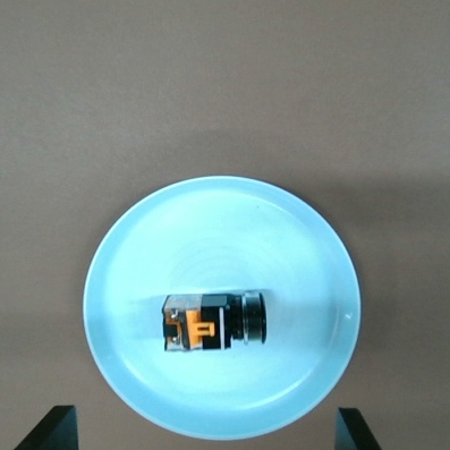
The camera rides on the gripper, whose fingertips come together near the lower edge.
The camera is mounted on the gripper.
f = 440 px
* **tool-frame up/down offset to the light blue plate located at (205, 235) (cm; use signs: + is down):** -7
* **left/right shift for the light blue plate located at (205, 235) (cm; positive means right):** -1
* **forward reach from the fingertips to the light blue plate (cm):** 14
